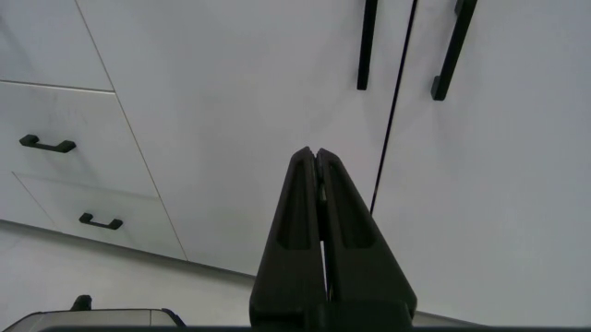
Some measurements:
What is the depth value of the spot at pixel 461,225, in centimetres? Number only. 43
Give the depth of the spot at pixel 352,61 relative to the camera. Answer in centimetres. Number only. 33
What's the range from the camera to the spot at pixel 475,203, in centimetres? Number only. 40
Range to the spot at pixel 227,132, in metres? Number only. 0.44
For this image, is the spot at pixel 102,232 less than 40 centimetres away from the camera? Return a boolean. False
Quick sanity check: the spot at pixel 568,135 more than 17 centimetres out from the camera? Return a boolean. True
